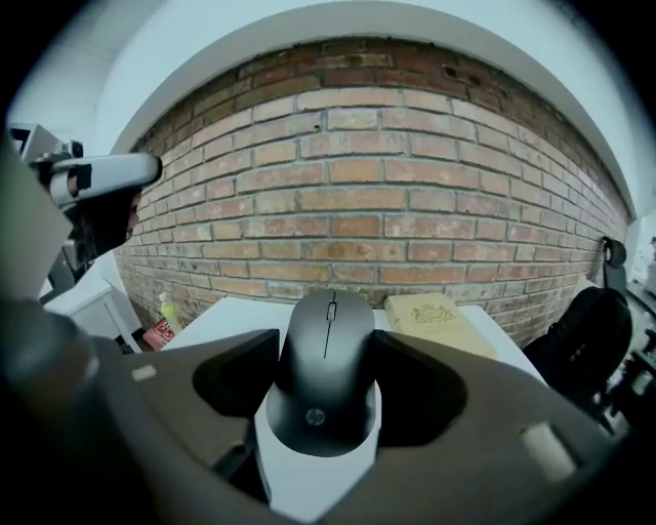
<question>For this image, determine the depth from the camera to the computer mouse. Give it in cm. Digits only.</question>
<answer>6.7</answer>
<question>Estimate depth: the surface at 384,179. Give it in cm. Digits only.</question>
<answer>29.9</answer>
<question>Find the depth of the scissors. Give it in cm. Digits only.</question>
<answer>not in frame</answer>
